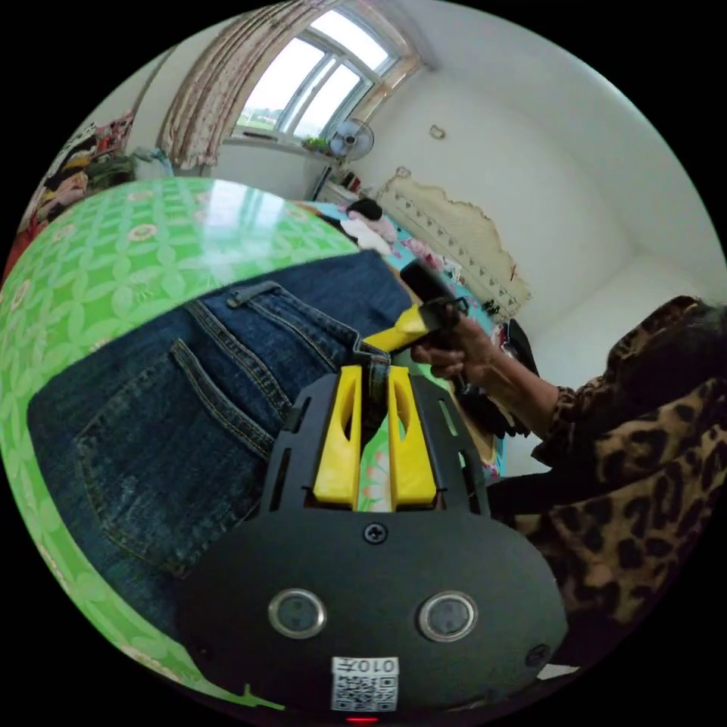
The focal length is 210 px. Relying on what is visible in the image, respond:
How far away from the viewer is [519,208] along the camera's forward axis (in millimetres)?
1622

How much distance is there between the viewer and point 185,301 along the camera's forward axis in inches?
8.77

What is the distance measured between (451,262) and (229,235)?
2532mm

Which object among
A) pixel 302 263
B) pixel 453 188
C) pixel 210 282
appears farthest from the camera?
pixel 453 188

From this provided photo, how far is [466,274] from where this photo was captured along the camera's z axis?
90.03 inches

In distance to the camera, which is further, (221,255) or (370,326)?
(370,326)

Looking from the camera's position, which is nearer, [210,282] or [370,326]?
[210,282]

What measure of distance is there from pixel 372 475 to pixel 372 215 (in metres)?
2.073

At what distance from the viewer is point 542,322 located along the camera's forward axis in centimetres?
214.8

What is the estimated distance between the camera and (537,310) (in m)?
2.115

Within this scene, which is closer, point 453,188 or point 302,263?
point 302,263

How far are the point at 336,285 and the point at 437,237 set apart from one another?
242.5cm

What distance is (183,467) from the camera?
0.476 feet

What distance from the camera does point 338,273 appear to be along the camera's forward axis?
18.91 inches

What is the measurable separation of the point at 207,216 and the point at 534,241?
2.969m

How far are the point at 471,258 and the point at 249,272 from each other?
104.23 inches

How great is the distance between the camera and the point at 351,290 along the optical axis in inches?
18.69

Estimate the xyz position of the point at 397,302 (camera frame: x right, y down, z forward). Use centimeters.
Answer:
(9.2, -19.5, 58.5)

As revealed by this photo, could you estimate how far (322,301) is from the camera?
1.293ft

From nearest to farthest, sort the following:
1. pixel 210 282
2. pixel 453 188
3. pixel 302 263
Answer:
pixel 210 282, pixel 302 263, pixel 453 188

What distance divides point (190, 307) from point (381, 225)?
199.8cm

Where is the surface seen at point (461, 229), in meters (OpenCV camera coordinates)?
(1.134, -1.677, 2.042)

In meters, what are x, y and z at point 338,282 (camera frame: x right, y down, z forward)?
(-0.061, -0.201, 0.460)
